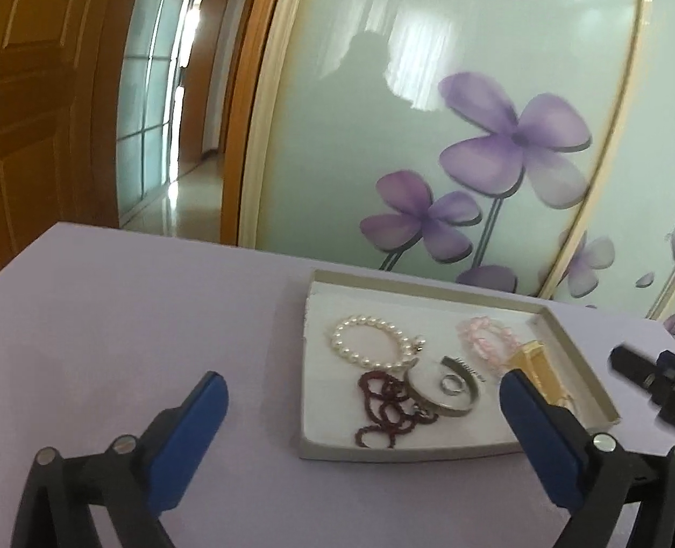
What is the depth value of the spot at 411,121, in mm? About 603 mm from the camera.
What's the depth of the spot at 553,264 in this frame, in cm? Around 78.4 cm.
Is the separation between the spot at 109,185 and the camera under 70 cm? No.
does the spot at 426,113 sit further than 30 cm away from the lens Yes.
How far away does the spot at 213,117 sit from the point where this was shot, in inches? That's 122.9 in.
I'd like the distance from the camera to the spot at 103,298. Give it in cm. Around 26.2 cm.
